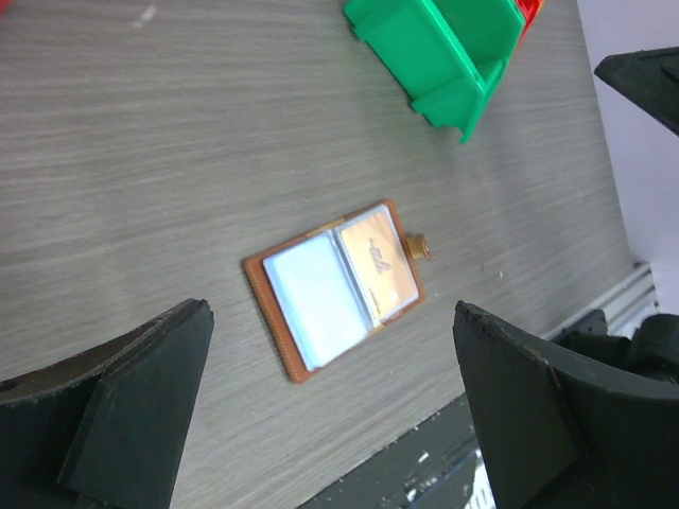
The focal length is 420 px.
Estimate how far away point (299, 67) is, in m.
0.35
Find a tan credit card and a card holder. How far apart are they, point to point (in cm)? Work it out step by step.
Tan credit card: at (371, 243), depth ≈ 36.7 cm
Card holder: at (335, 283), depth ≈ 34.2 cm
Difference in the image plane ≈ 4.6 cm
Depth difference = 36.7 - 34.2 = 2.5 cm
Straight-line distance = sqrt(difference in the image plane^2 + depth difference^2) = sqrt(4.6^2 + 2.5^2) = 5.2 cm
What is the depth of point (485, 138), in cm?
48.7
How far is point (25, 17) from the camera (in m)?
0.24
